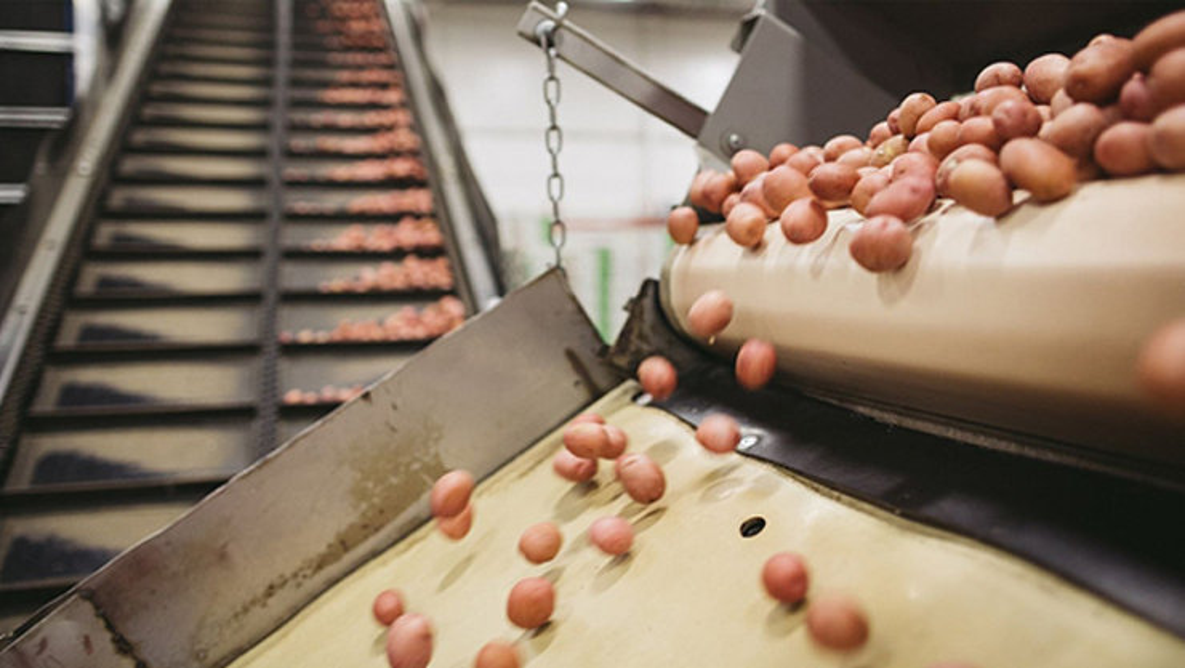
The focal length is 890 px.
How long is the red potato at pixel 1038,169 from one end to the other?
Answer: About 0.062m.
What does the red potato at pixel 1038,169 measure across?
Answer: About 0.039m, judging by the image.
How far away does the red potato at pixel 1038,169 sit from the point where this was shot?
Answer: 0.672m from the camera.
